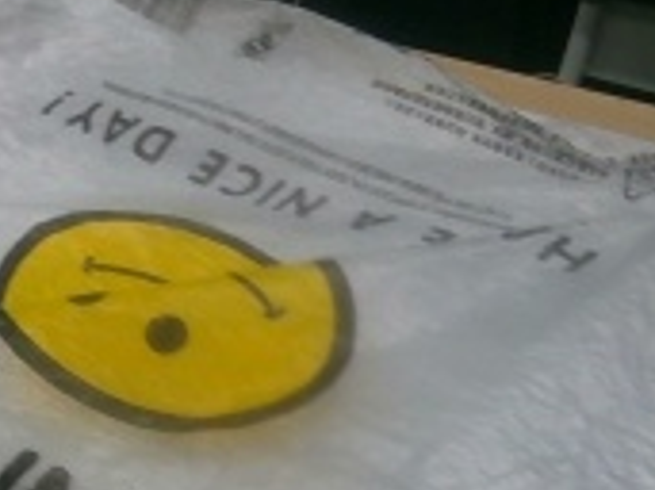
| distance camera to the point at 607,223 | 283 millimeters |
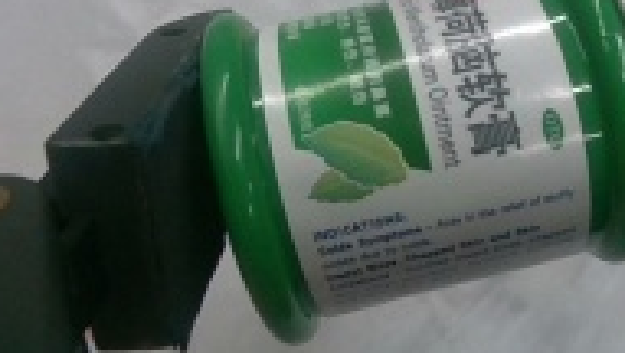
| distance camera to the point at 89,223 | 64 millimeters |
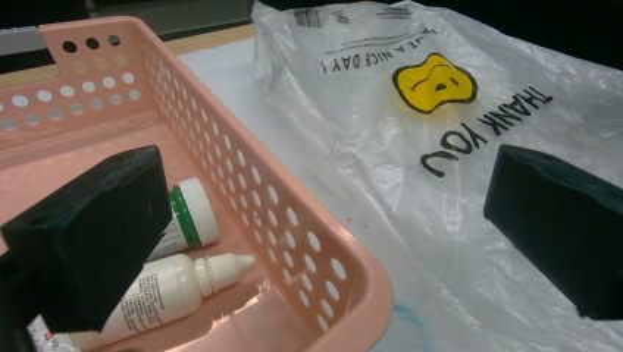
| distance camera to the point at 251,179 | 158 millimeters |
